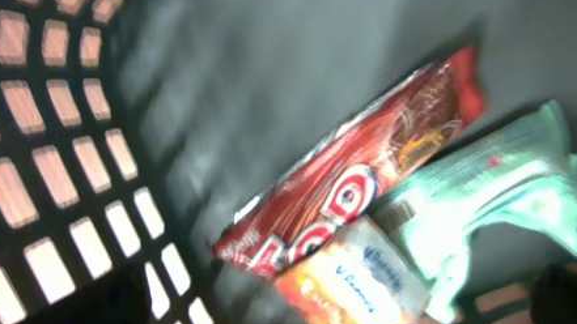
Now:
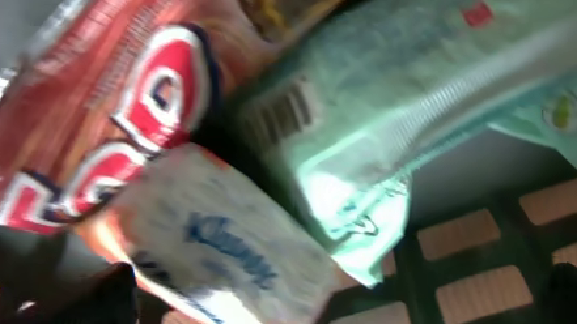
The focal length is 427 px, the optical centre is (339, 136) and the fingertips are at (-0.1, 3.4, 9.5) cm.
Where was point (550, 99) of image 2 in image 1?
[528, 199]
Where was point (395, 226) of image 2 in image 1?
[462, 276]
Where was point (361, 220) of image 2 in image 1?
[441, 271]
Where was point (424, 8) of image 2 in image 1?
[468, 161]
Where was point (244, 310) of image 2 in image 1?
[390, 298]
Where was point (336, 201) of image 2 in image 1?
[429, 252]
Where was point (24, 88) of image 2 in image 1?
[274, 196]
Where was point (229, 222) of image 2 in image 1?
[383, 253]
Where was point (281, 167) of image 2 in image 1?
[400, 239]
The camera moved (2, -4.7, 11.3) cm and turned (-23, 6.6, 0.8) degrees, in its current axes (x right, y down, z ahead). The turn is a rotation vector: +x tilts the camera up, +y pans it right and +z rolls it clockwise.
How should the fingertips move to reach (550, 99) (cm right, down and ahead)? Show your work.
In image 1: (528, 199)
Lens distortion: small
With the camera's turn undone = (528, 199) rotated by (23, -6.6, -0.8) degrees = (475, 23)
Disparity in y = 23 - 99 = -76 px
Pixels from centre = 23 - 136 = -113 px
Depth = (focal length * move down - pixels from centre * move ahead) / disparity = (427 * (-4.7) - (-113) * 11.3) / (-76) = (-2006.9 - (-1276.9)) / (-76) = -730 / (-76) = 9.6 cm
Right of the camera = (x - centre x) * depth / focal length = (550 - 339) * 9.6 / 427 = 4.7 cm
Down from the camera = (y - centre y) * depth / focal length = (99 - 136) * 9.6 / 427 = -0.8 cm
Offset = (right, down, depth) - fingertips = (4.7, -0.8, 9.6) - (-0.1, 3.4, 9.5) = (4.8, -4.2, 0.1) cm
Is that point where the fingertips would close? no
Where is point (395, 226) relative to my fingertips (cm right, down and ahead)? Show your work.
In image 1: (462, 276)
Lens distortion: small
With the camera's turn undone = (462, 276) rotated by (23, -6.6, -0.8) degrees = (406, 97)
Disparity in y = 97 - 226 = -129 px
Pixels from centre = 97 - 136 = -39 px
Depth = (focal length * move down - pixels from centre * move ahead) / disparity = (427 * (-4.7) - (-39) * 11.3) / (-129) = (-2006.9 - (-440.7)) / (-129) = -1566.2 / (-129) = 12.1 cm
Right of the camera = (x - centre x) * depth / focal length = (395 - 339) * 12.1 / 427 = 1.6 cm
Down from the camera = (y - centre y) * depth / focal length = (226 - 136) * 12.1 / 427 = 2.6 cm
Offset = (right, down, depth) - fingertips = (1.6, 2.6, 12.1) - (-0.1, 3.4, 9.5) = (1.7, -0.8, 2.6) cm
Is that point where the fingertips would close? no
